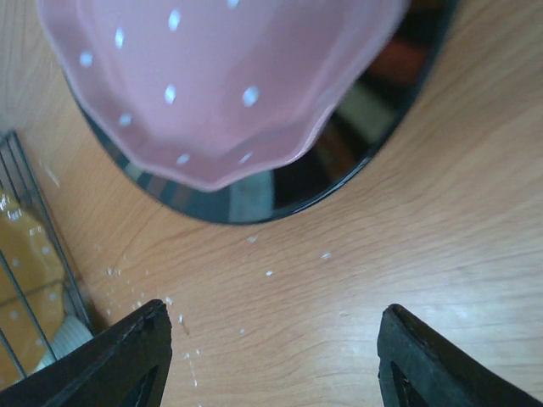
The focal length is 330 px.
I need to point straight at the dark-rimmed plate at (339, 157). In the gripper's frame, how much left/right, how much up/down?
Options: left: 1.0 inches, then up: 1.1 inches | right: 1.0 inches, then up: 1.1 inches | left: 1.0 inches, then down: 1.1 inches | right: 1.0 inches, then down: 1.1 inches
right: 1.0 inches, then up: 1.1 inches
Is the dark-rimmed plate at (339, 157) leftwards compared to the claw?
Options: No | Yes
No
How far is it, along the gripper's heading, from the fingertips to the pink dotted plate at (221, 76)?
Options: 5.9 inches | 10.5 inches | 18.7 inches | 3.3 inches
3.3 inches
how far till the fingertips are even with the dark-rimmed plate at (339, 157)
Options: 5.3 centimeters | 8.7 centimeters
5.3 centimeters
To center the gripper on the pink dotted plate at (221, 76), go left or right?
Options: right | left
left
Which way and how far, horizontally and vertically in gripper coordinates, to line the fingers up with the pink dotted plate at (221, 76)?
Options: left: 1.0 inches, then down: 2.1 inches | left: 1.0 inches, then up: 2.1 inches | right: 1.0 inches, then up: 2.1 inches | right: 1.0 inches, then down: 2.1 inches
left: 1.0 inches, then up: 2.1 inches
